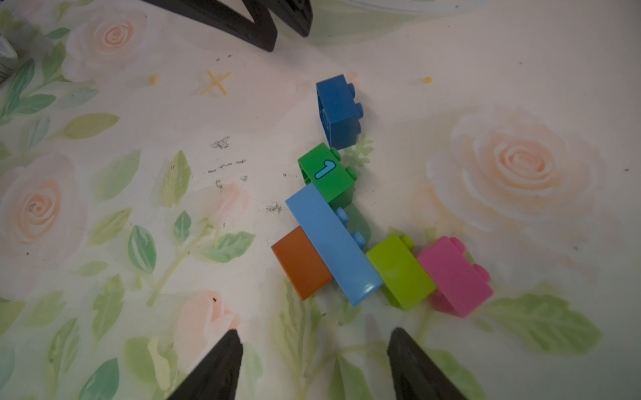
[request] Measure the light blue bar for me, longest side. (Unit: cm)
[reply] 6.2 cm
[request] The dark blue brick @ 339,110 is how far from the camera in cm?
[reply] 14.2 cm
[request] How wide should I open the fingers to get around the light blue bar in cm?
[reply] 1.9 cm
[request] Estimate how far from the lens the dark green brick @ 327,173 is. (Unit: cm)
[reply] 13.0 cm
